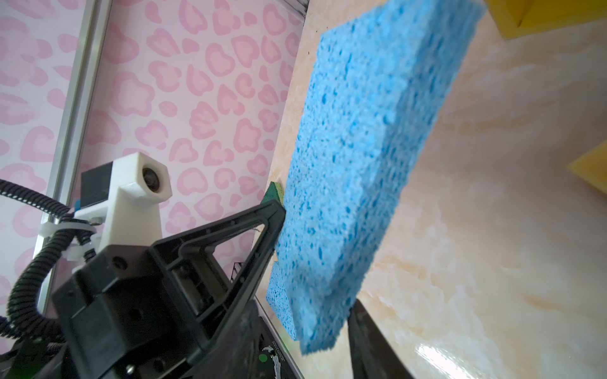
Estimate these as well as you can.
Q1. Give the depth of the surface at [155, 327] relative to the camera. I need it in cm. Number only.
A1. 10

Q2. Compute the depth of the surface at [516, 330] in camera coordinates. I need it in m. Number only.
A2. 0.15

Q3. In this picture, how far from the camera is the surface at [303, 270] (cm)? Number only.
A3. 10

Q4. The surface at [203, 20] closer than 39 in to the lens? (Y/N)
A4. Y.

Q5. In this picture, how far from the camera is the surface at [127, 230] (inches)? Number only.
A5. 6

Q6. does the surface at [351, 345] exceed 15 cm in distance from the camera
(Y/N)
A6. N.

